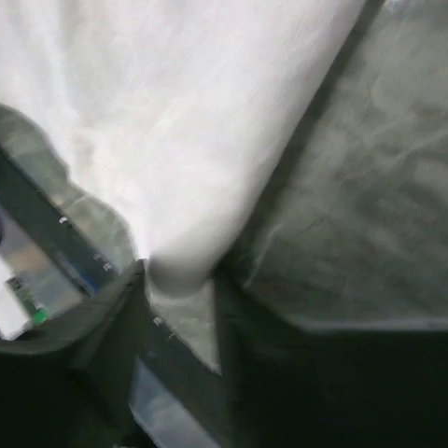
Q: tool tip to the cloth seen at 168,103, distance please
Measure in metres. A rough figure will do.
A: 0.07 m
